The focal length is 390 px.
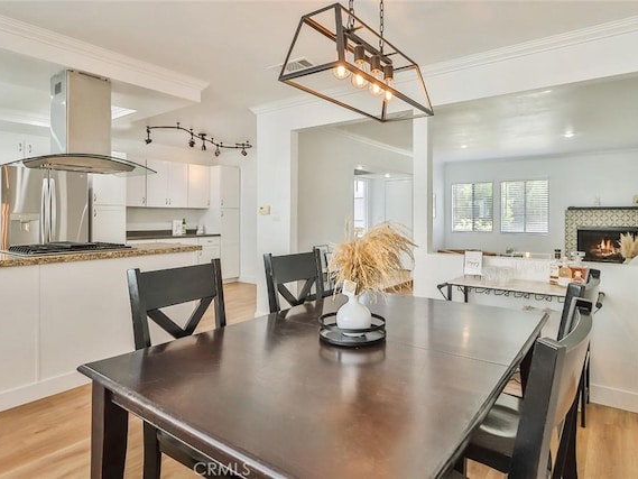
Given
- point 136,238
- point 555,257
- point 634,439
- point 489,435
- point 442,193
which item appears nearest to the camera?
point 489,435

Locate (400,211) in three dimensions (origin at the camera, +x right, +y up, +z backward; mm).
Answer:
(1744, 597, -8359)

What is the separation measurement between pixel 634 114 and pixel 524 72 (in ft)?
9.70

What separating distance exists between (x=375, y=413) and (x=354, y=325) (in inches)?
23.0

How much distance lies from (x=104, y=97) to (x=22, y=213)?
2.14 m

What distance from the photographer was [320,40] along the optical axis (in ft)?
9.25

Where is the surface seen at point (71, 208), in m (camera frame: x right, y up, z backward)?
(-2.51, 0.32, -3.96)

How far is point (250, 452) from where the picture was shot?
2.60 ft

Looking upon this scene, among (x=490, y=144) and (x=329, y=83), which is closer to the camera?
(x=329, y=83)

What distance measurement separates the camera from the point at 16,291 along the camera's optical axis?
8.10 ft

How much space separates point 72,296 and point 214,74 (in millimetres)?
2174

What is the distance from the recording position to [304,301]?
240 centimetres

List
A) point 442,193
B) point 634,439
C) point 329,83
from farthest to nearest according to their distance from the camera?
point 442,193 → point 329,83 → point 634,439

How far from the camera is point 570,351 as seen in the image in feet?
2.47

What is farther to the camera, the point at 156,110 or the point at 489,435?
the point at 156,110

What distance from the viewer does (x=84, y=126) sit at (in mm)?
3113

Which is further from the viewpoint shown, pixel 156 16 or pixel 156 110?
pixel 156 110

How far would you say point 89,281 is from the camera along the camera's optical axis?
283 cm

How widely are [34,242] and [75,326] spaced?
7.32ft

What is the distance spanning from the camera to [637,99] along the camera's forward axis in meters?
4.16

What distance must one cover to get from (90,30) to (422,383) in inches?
121

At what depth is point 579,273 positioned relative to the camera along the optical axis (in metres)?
2.70

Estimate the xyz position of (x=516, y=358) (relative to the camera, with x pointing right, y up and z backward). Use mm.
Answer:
(676, -407, -1347)
